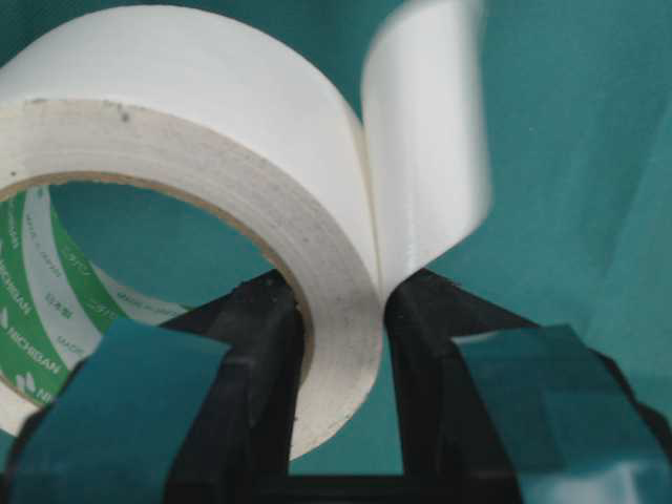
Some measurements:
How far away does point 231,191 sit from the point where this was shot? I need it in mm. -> 112
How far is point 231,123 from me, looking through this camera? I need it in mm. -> 107
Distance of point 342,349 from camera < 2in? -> no
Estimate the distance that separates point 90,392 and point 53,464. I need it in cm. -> 1.2
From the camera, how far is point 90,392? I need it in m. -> 0.076
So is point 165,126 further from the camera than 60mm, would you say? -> yes
